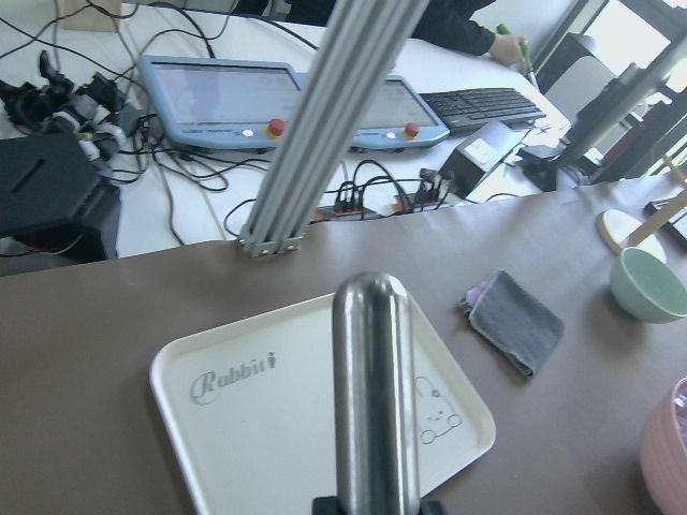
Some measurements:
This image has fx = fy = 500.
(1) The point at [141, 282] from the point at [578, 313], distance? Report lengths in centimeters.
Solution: 55.8 centimeters.
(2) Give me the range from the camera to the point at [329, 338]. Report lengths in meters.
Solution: 0.512 meters.
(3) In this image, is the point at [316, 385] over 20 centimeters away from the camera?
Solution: Yep.
